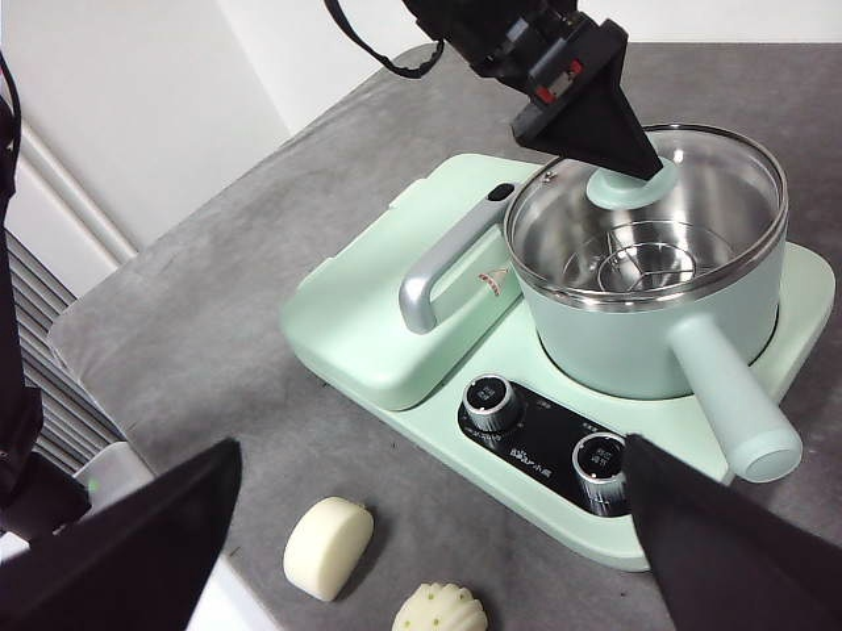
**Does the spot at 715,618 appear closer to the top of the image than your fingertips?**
No.

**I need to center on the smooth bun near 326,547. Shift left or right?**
The smooth bun near 326,547? left.

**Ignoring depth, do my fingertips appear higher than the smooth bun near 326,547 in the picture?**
Yes.

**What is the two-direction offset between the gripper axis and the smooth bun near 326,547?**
Move 6.9cm left and 21.0cm down.

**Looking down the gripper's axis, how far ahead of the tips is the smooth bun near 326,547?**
20.2cm or so.

